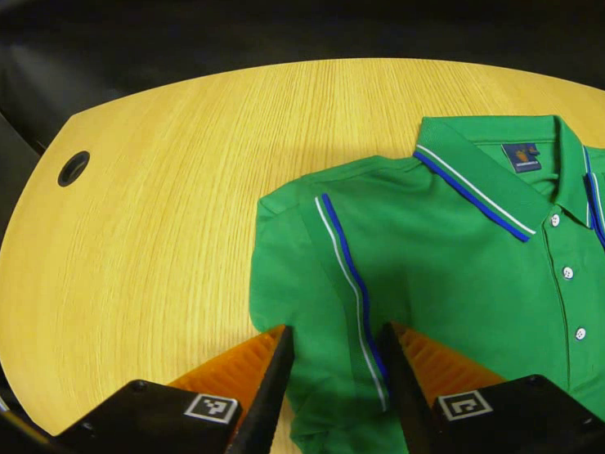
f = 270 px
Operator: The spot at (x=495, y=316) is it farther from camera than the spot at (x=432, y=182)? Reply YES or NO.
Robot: NO.
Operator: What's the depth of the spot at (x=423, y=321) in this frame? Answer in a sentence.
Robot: The spot at (x=423, y=321) appears at a camera distance of 0.126 m.
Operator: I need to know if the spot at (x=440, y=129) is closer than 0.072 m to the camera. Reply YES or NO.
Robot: NO.
